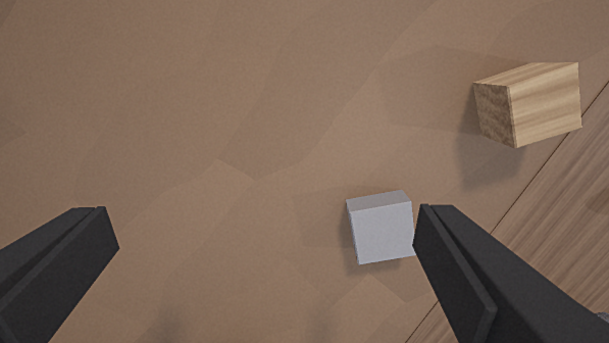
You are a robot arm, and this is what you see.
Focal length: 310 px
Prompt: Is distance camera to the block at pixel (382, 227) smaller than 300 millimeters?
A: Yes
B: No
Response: A

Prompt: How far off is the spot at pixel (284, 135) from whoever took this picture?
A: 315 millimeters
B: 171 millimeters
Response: B

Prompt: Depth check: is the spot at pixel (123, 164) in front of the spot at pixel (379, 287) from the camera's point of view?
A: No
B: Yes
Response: B

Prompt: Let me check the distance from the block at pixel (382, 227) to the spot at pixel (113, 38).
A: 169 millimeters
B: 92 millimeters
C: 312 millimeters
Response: A

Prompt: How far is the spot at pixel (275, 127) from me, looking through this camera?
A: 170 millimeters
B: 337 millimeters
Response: A

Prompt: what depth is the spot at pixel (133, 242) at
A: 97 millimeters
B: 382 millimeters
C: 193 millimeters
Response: C

